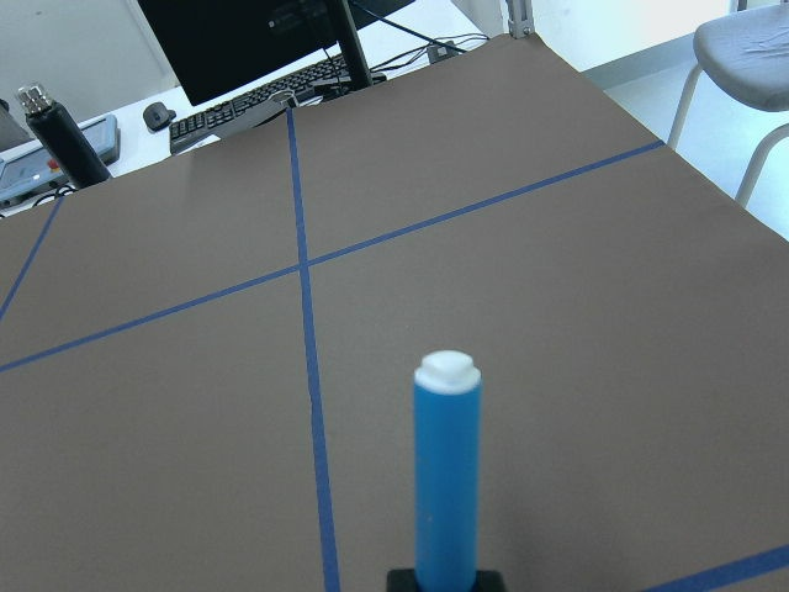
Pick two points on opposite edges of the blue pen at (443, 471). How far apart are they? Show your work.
Real span ≈ 1.5 cm
Edges: (416, 471), (477, 471)
Span in the image = 477 − 416 = 61 px
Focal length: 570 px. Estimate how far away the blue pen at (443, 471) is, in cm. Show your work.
Distance from the camera = focal length × real span ÷ span in the image = 570 × 1.5 ÷ 61 = 14.0 cm
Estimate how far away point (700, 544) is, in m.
0.324
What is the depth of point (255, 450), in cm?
45.8
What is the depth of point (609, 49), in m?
2.329
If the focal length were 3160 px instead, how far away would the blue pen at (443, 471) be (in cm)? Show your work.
Distance from the camera = focal length × real span ÷ span in the image = 3160 × 1.5 ÷ 61 = 77.7 cm
